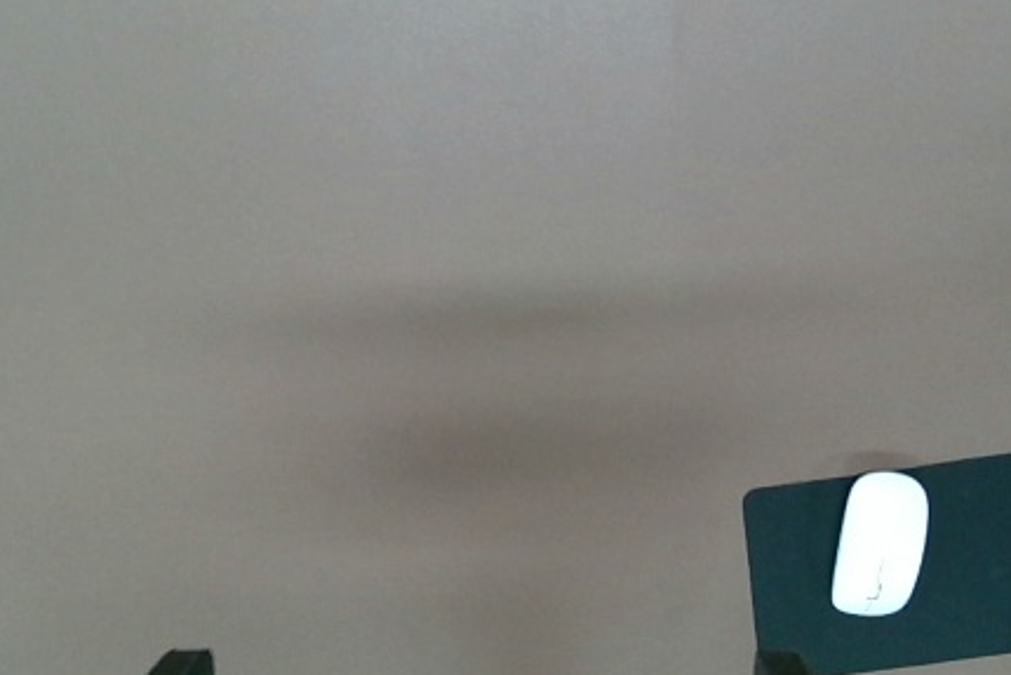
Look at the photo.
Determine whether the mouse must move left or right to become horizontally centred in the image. Left
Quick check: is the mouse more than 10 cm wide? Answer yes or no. No
